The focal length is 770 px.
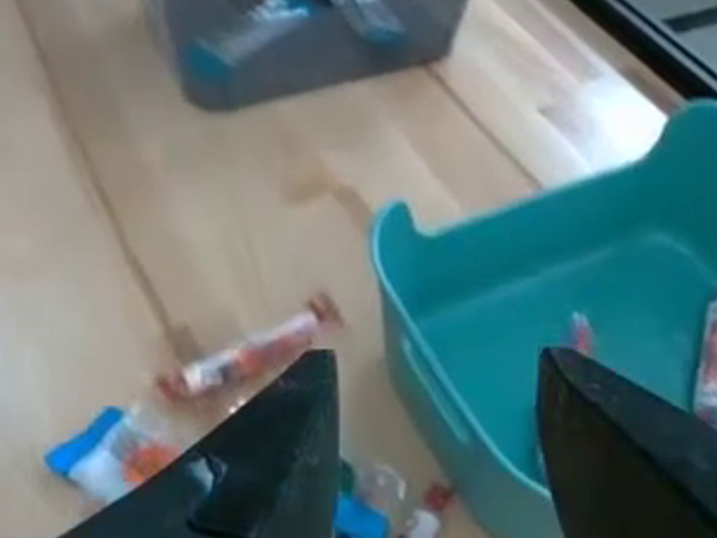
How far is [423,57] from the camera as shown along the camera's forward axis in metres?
0.476

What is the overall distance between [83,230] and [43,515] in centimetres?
14.3

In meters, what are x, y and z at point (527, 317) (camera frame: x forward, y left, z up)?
(0.356, -0.078, -0.022)

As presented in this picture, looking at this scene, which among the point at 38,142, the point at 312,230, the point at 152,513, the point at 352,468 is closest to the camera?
the point at 152,513

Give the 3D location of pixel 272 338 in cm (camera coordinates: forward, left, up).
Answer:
(33.7, 3.7, -3.0)

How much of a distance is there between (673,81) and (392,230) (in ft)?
0.924

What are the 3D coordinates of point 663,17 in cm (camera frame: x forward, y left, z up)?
(204.9, -83.1, 68.3)

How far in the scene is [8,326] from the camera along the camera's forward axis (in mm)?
344

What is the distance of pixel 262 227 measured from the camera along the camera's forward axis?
388mm

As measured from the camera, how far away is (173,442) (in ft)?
1.028

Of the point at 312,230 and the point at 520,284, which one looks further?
the point at 312,230

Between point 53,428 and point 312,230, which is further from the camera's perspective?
point 312,230

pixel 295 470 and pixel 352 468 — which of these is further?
pixel 352 468

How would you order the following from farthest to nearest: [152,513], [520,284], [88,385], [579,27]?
[579,27] > [520,284] > [88,385] > [152,513]

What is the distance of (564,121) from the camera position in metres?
0.455

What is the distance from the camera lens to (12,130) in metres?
0.423

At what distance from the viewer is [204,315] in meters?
0.353

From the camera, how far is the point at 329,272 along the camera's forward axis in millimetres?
373

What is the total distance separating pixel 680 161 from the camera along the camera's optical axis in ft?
1.190

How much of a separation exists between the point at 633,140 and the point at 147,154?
27.7 cm

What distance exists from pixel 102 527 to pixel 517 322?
30.7 cm

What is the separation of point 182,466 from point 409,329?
191 millimetres

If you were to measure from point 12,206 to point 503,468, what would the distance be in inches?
11.07
